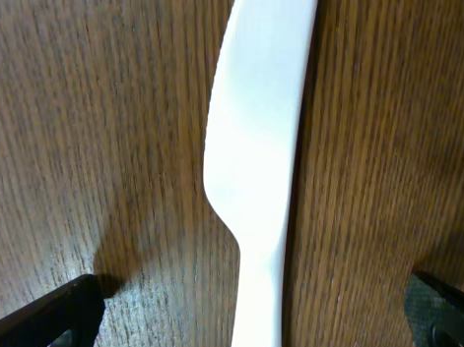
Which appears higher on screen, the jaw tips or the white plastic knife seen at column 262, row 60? the white plastic knife seen at column 262, row 60
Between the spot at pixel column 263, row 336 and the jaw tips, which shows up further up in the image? the jaw tips
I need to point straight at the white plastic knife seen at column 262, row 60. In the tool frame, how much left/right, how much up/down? right by 0.2 centimeters, then up by 6.4 centimeters
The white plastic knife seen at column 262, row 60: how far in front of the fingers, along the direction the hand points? 0.6 centimeters
